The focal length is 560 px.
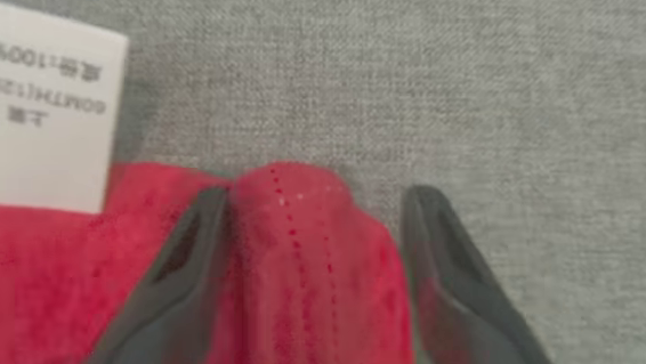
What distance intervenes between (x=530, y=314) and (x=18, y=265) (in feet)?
0.294

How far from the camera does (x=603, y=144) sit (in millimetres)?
108

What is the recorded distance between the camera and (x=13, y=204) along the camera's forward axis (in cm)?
9.6

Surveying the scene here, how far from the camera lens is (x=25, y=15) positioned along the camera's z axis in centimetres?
7.2

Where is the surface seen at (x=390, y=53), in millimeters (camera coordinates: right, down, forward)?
(13, -25, 108)

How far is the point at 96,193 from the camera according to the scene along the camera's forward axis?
0.309ft

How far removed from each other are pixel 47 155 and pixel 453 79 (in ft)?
0.240

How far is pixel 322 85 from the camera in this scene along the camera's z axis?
4.16 inches

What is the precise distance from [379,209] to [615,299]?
0.149 ft

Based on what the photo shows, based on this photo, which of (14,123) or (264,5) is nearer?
(14,123)

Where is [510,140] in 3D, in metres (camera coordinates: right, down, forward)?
(0.035, -0.008, 0.107)

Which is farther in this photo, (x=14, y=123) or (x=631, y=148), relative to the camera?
(x=631, y=148)

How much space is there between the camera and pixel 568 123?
0.108 metres

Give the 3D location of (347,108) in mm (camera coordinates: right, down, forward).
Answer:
(5, -14, 105)

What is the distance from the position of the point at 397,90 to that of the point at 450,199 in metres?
0.022

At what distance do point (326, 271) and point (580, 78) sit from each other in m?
0.063

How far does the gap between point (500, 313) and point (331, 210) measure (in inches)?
1.24

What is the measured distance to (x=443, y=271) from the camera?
8.3 cm

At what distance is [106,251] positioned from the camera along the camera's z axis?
0.096 meters

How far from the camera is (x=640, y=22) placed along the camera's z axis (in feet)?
0.370
